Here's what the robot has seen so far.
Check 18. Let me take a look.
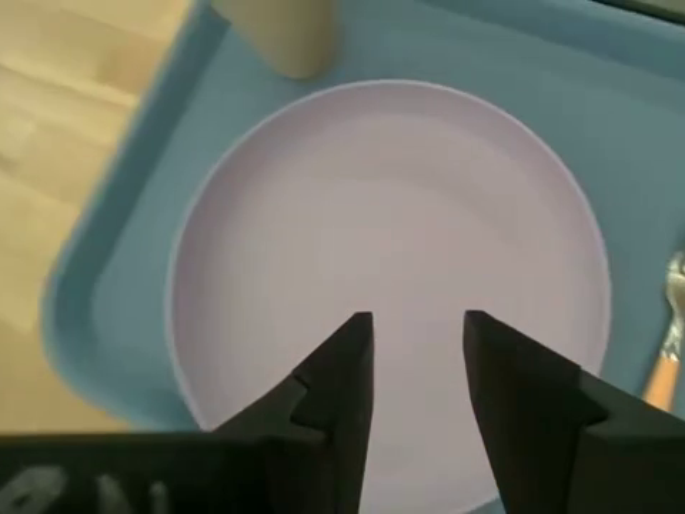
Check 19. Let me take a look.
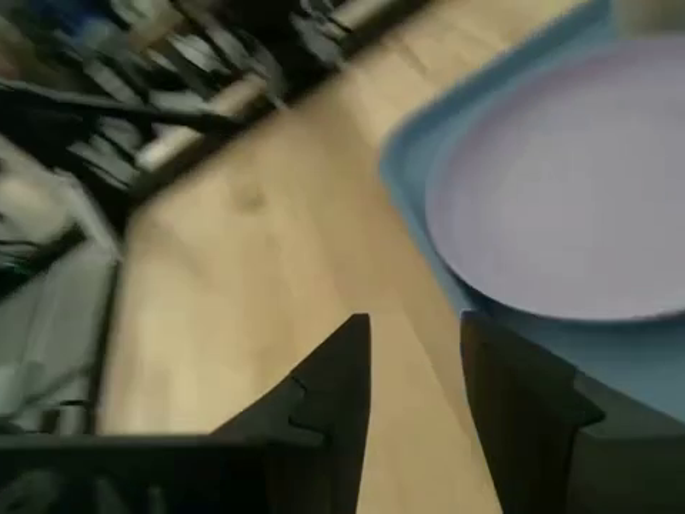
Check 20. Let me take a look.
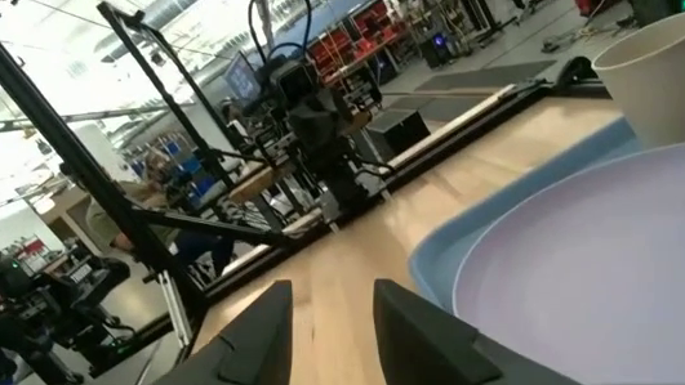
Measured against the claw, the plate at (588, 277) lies right.
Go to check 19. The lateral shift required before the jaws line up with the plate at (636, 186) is 6.9 in right.
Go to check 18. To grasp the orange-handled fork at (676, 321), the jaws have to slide right.
